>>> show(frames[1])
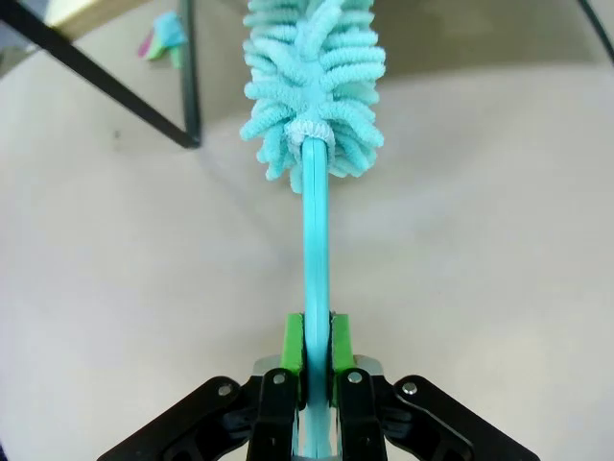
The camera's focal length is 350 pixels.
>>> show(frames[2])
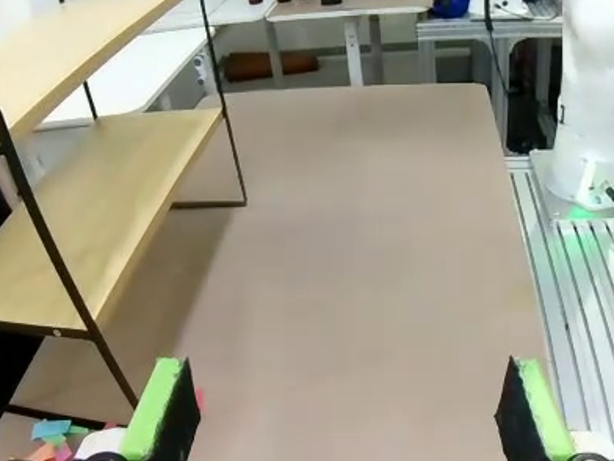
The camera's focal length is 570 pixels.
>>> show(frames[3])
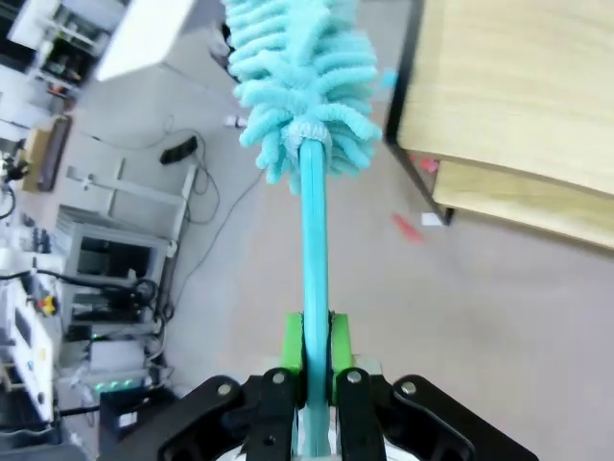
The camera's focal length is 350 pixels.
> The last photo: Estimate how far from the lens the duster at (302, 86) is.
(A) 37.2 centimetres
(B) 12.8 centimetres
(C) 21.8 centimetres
B
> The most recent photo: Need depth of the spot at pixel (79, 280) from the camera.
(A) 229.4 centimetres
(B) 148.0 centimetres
B
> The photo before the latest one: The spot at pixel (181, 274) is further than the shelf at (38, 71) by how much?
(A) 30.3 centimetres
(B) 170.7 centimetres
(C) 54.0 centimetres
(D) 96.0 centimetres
A
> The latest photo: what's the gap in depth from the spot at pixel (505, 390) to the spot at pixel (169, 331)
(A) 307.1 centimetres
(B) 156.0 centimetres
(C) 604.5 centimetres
B
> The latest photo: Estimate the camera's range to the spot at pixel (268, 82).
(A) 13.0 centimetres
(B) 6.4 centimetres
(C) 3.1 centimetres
A
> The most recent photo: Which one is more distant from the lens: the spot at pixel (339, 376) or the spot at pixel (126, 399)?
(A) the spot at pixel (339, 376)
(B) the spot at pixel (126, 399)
B
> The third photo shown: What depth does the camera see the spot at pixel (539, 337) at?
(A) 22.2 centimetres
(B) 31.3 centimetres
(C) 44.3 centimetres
C
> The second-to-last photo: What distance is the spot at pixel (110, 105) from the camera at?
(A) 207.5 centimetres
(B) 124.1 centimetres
B
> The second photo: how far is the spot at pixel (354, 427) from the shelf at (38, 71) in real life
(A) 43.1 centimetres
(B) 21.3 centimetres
A
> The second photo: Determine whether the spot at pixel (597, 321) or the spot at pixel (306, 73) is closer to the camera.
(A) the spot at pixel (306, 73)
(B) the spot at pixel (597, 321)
B
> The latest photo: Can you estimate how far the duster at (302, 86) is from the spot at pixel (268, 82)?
1.4 centimetres.
